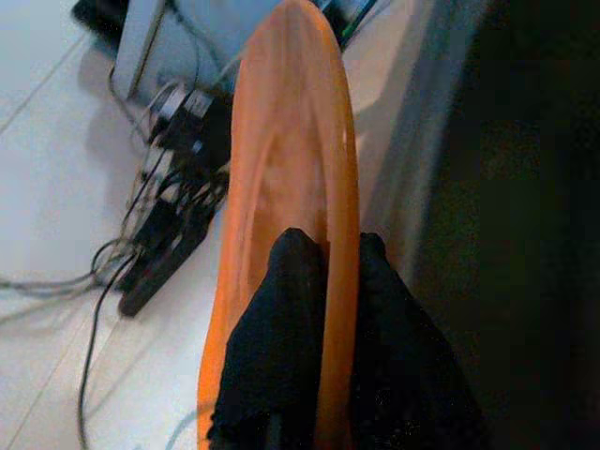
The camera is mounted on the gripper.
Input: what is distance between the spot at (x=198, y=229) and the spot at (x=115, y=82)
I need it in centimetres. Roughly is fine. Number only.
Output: 41
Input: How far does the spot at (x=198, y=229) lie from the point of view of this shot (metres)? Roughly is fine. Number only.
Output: 0.51
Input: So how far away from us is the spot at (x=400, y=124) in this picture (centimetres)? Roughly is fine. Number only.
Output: 23
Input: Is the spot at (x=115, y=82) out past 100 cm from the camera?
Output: nope
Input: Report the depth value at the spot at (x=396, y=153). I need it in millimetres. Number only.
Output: 220
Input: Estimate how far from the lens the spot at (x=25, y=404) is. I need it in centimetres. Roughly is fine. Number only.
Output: 57
